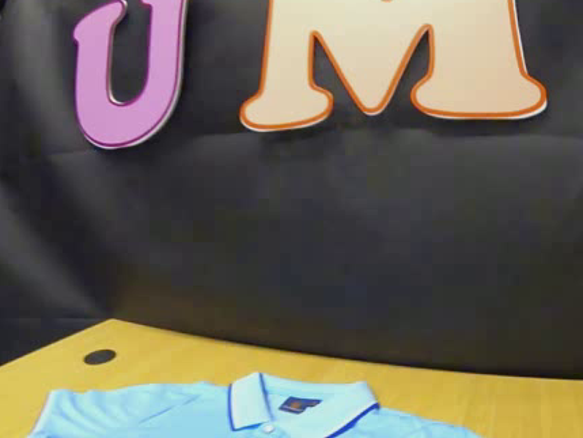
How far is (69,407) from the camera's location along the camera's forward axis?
1.455 feet

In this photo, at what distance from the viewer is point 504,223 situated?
0.43 metres

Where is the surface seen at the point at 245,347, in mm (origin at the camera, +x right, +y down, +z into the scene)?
(-75, 212, 623)

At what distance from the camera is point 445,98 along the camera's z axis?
1.482 feet

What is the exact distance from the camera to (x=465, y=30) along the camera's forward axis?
43.8cm

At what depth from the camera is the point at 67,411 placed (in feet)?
1.42

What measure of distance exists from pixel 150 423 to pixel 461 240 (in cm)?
42.1

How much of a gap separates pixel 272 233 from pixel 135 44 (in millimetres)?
407

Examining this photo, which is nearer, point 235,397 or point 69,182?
point 235,397

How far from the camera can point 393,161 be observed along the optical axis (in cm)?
48.1

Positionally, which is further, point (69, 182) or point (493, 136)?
point (69, 182)

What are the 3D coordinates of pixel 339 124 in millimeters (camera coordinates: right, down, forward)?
(51, -127, 502)

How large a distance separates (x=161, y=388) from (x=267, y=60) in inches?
18.78

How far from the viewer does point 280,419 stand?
40.9 cm

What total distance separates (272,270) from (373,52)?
334 millimetres

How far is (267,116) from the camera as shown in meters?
0.53

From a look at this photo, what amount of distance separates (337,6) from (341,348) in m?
0.51

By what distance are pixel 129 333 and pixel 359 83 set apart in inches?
22.61

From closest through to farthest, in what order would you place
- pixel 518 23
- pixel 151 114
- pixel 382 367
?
pixel 518 23, pixel 382 367, pixel 151 114

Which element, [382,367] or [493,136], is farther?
[382,367]

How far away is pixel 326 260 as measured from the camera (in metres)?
0.53

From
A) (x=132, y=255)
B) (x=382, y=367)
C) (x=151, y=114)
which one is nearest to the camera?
(x=382, y=367)

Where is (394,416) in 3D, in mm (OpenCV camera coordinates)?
(98, 229, 394)
